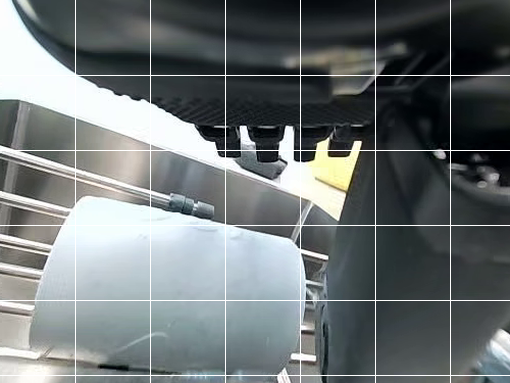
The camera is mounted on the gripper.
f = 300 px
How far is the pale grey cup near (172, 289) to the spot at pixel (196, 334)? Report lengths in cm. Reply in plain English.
It's about 2.4 cm.
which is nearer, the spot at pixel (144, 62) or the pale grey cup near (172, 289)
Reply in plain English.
It looks like the spot at pixel (144, 62) is nearer.
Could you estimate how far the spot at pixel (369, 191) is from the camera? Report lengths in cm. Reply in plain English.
That's 5.9 cm.
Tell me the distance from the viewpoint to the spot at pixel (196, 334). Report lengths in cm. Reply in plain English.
14.2 cm or so.
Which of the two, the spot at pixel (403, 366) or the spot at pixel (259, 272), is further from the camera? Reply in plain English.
The spot at pixel (259, 272) is more distant.
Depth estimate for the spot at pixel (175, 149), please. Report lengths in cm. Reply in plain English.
The depth is 40.2 cm.
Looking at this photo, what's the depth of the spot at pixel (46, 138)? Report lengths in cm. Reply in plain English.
It's about 36.0 cm away.
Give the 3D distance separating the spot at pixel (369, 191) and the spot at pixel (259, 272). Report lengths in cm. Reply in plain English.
Close to 11.4 cm.
